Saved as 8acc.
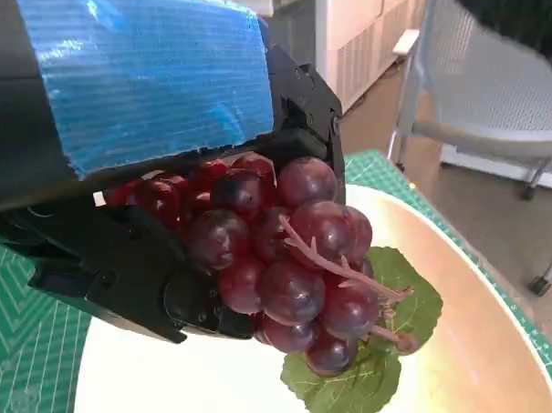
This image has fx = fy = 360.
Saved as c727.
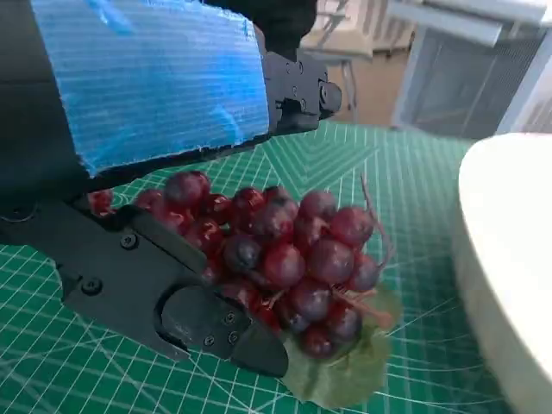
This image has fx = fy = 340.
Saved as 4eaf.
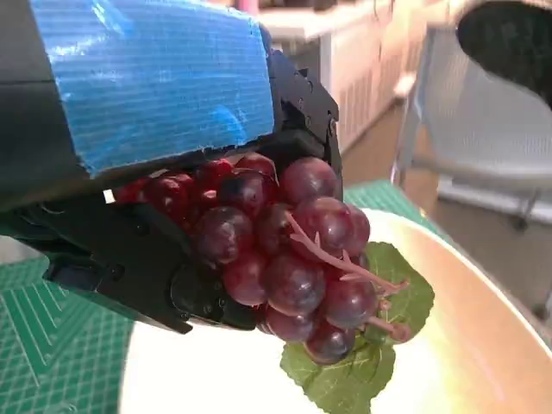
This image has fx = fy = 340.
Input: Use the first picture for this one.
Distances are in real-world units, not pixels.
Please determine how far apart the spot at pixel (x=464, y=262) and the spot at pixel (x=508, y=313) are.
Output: Best guess: 0.04 metres.
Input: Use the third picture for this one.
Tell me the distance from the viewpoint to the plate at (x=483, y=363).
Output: 0.23 metres.
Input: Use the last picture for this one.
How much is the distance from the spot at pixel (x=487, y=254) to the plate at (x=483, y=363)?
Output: Close to 1.35 metres.
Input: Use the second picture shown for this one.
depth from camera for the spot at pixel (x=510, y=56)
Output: Depth: 1.33 metres.
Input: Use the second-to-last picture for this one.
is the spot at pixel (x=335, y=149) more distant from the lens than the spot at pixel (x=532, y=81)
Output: No
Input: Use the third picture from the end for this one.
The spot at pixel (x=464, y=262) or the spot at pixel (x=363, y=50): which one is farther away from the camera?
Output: The spot at pixel (x=363, y=50) is farther.
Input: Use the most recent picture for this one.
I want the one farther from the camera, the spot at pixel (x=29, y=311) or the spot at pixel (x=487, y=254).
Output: My answer is the spot at pixel (x=487, y=254).
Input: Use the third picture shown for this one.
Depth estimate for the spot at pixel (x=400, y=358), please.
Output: The depth is 0.25 metres.
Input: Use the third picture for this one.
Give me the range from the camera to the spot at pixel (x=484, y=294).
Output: Estimated at 0.24 metres.
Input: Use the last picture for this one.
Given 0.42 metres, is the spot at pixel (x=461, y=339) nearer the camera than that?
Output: Yes
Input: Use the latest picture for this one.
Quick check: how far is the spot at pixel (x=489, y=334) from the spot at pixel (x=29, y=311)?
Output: About 0.44 metres.
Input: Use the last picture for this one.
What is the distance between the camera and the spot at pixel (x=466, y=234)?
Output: Roughly 1.47 metres.
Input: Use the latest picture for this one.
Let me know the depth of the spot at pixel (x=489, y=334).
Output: 0.23 metres or so.
